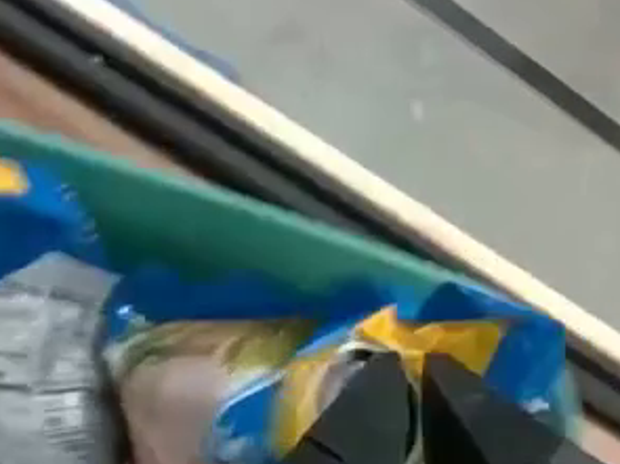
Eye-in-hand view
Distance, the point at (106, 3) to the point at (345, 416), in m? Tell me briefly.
About 0.21 m.
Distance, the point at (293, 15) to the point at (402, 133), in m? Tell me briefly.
About 0.33 m.
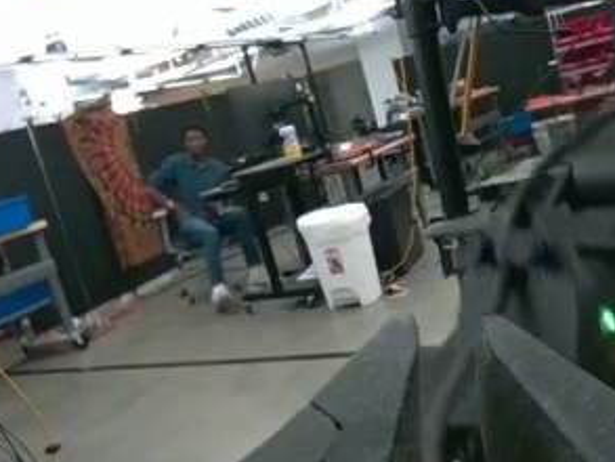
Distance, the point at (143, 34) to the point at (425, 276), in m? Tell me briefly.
About 3.06 m.
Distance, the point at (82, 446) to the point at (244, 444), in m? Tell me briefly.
About 0.97 m.
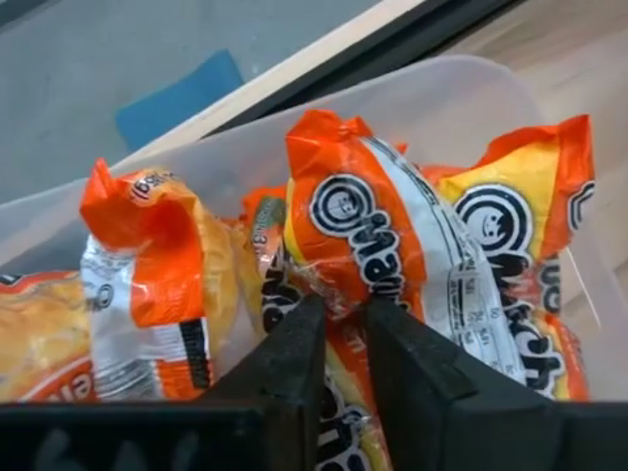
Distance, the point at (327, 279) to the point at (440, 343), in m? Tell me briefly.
About 0.03 m.
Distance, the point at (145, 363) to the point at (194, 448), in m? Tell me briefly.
About 0.06 m.
